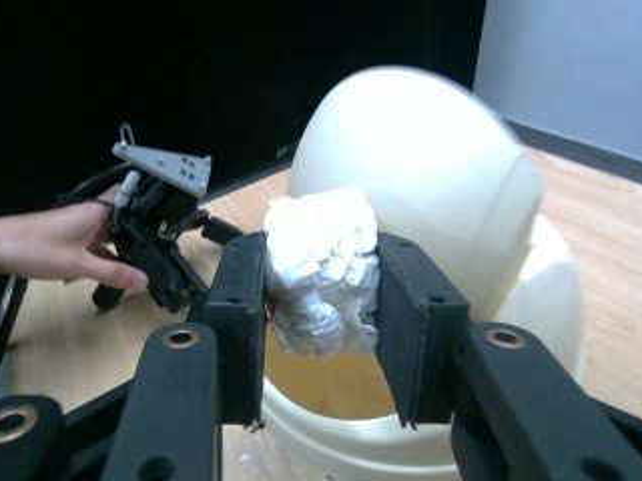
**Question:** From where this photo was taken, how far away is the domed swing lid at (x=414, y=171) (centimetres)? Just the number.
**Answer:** 12

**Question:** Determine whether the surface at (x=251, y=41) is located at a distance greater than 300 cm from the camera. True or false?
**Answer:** False.

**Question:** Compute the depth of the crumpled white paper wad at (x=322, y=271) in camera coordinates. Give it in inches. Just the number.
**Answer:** 4

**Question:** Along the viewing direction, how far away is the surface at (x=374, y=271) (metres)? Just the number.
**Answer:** 0.10

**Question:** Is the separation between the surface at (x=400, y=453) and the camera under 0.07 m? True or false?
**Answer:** False.

